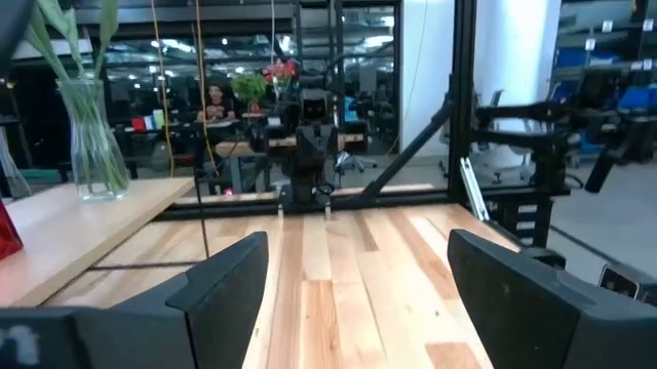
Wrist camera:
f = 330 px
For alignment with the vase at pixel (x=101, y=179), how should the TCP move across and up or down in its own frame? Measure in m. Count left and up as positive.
[+0.298, -0.076]

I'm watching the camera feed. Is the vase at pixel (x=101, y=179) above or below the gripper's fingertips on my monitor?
above

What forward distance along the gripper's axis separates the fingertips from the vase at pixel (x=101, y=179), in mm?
293

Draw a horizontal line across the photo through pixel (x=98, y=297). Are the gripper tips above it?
yes

